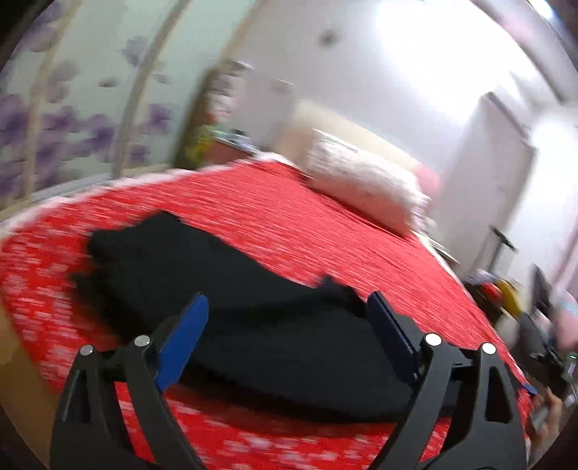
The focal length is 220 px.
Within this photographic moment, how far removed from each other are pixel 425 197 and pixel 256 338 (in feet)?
6.501

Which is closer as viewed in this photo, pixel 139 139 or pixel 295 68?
pixel 139 139

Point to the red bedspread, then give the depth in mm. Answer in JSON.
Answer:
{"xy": [324, 231], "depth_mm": 702}

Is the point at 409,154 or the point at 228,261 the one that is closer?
the point at 228,261

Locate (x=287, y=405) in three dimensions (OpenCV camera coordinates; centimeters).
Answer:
(-0.1, 15.0, 15.5)

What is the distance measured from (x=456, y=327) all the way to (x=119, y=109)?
6.513 ft

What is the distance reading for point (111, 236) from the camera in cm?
19.2

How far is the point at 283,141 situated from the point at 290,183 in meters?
0.828

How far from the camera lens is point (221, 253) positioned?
287 millimetres

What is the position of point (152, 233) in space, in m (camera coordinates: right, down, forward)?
(-0.169, -0.004, 0.240)

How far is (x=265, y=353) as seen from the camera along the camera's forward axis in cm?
18.8

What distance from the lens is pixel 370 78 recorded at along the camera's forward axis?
152.6cm

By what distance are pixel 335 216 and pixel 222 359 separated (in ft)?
2.807

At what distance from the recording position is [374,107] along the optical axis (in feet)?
5.277

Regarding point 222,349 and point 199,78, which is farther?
point 199,78

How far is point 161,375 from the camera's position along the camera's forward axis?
5.8cm

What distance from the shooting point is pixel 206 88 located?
162.1cm

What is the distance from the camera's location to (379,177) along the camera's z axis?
114.5 centimetres
